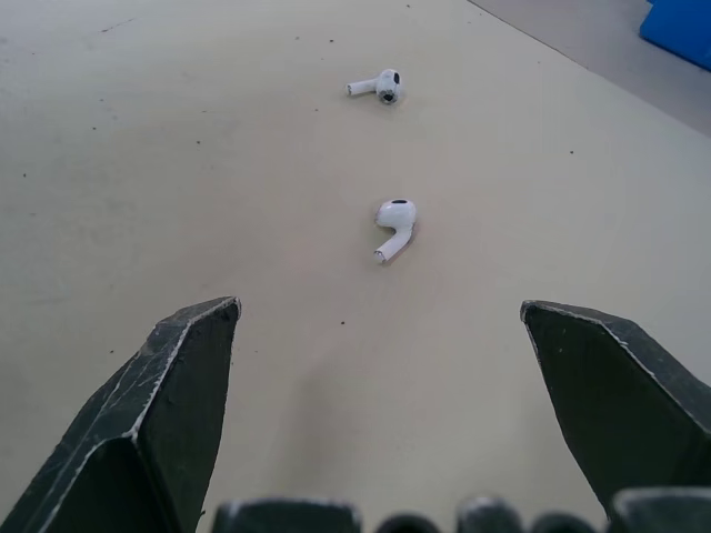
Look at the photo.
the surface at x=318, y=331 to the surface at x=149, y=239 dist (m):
0.07
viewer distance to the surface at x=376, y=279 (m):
0.16
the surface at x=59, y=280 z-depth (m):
0.15
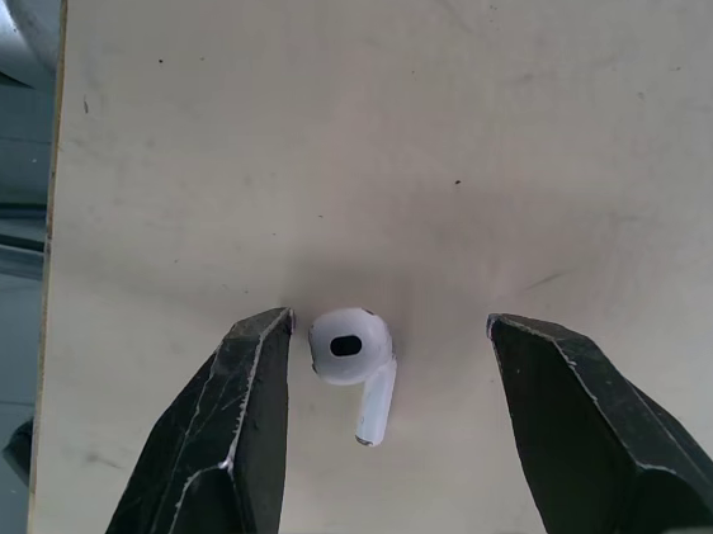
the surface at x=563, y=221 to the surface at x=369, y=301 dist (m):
0.04
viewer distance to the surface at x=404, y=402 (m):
0.10
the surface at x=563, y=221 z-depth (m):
0.10
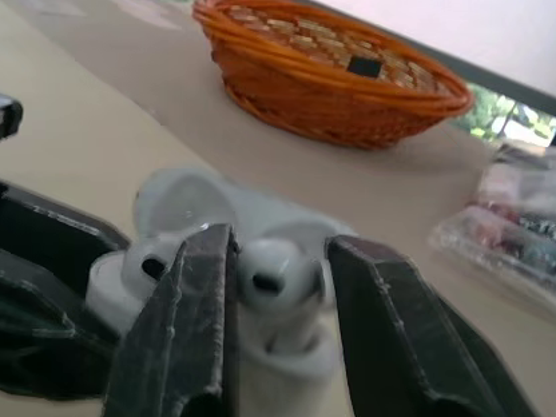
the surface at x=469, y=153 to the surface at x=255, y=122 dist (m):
0.24
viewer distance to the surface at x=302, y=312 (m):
0.10
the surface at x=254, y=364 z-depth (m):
0.10
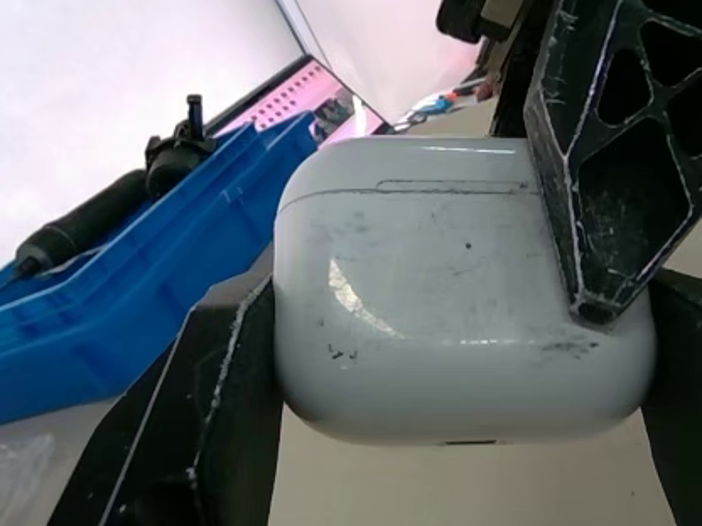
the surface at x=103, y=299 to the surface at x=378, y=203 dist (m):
0.37
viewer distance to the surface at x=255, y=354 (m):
0.08
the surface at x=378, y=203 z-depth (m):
0.09
